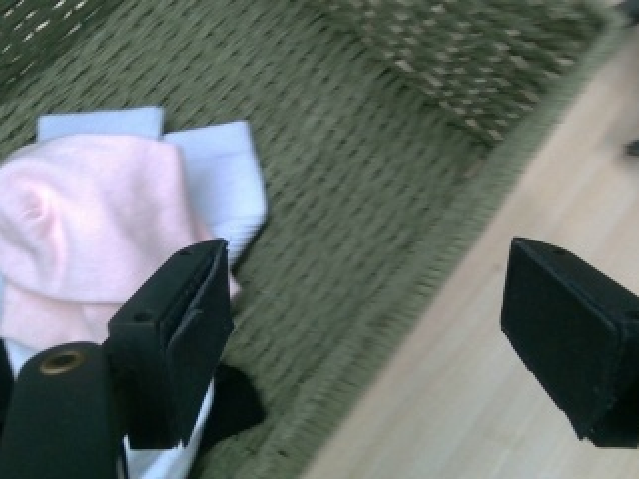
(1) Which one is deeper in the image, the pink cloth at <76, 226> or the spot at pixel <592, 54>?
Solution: pink cloth at <76, 226>
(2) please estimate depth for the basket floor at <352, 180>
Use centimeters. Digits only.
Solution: 26.1
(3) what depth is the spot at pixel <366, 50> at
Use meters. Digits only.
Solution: 0.281
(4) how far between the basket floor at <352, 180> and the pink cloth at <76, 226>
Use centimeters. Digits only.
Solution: 14.8
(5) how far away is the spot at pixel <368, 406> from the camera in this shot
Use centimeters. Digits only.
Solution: 24.0
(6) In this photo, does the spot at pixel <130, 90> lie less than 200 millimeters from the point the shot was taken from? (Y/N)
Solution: N
